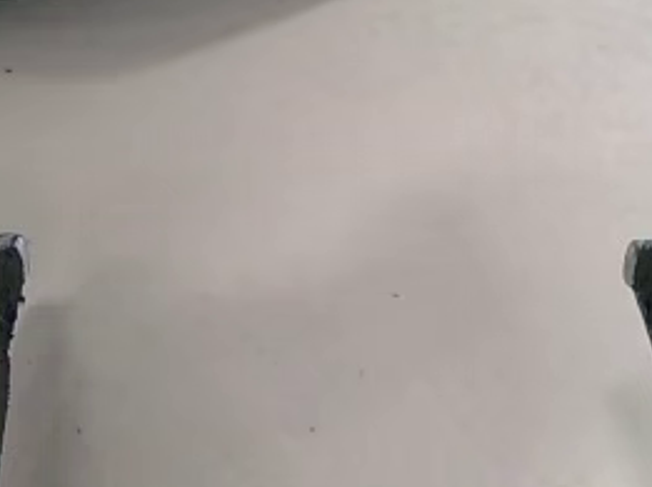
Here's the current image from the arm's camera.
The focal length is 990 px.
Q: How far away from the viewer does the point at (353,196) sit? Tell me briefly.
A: The point at (353,196) is at a depth of 5.5 in.
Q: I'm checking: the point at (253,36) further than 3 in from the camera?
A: Yes.
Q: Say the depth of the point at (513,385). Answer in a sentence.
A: The estimated depth of the point at (513,385) from the camera is 5.0 in.
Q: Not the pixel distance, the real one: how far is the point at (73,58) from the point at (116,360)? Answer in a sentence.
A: The actual distance between the point at (73,58) and the point at (116,360) is close to 1.8 in.
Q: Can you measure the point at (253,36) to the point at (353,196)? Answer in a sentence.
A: The vector from the point at (253,36) to the point at (353,196) has a length of 1.2 in.
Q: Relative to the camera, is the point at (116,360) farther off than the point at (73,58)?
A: No.
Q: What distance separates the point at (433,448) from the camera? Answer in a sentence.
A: Measured from the camera, the point at (433,448) is 4.7 in away.
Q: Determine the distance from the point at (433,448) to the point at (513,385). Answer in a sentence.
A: Between the point at (433,448) and the point at (513,385), the distance is 0.6 in.
